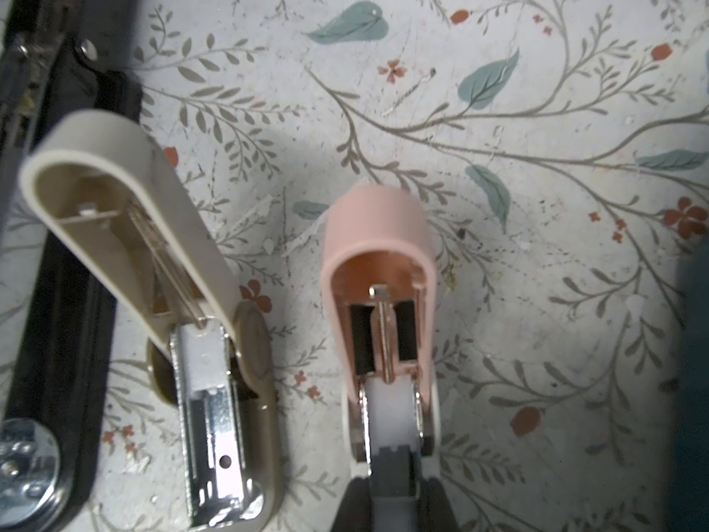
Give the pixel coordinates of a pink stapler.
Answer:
(373,245)

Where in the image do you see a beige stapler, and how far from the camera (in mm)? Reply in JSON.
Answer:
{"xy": [136, 226], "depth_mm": 91}

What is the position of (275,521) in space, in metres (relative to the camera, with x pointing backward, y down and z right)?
(-0.122, 0.076, -0.024)

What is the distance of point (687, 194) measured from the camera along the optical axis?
0.133 meters

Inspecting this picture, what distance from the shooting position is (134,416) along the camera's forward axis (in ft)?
0.441

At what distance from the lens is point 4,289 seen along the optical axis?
0.120 metres

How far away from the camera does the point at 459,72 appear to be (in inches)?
6.10

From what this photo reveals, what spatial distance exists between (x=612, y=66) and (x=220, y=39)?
0.162m

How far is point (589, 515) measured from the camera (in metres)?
0.112

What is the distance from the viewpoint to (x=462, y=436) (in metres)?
0.122

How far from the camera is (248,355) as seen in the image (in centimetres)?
11.5

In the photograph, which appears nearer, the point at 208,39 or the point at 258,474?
the point at 258,474

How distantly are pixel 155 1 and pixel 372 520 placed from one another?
0.663ft

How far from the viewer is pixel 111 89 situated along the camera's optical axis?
0.156 metres

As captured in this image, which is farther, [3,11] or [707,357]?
[3,11]

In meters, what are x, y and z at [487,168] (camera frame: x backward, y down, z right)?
(-0.144, -0.035, 0.052)

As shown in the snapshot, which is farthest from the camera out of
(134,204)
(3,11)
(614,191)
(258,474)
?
(3,11)

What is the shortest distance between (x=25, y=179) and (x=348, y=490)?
0.086m

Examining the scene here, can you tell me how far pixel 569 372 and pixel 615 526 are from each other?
0.046 metres
